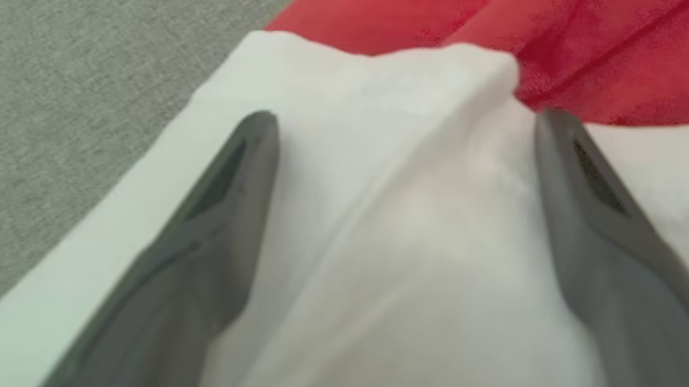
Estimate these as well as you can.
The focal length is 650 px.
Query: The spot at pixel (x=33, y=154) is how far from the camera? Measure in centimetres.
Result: About 16.3 cm
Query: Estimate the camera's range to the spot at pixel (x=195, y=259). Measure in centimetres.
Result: About 8.2 cm
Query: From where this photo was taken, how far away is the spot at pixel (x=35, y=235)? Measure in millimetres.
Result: About 152 mm
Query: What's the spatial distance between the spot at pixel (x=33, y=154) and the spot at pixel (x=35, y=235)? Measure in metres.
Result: About 0.023 m
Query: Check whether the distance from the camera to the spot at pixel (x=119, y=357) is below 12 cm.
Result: Yep
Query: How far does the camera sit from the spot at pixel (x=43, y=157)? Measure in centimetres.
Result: About 16.2 cm
